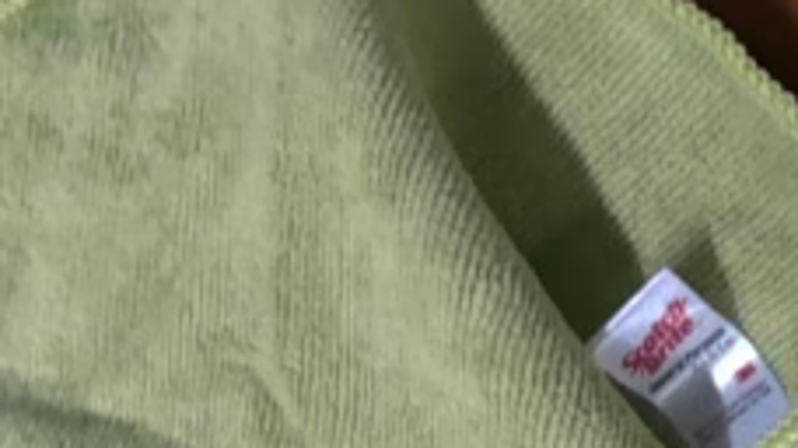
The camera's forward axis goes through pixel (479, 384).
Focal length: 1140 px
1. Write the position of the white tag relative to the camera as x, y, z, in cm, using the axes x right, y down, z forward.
[3.6, -0.6, 21.0]
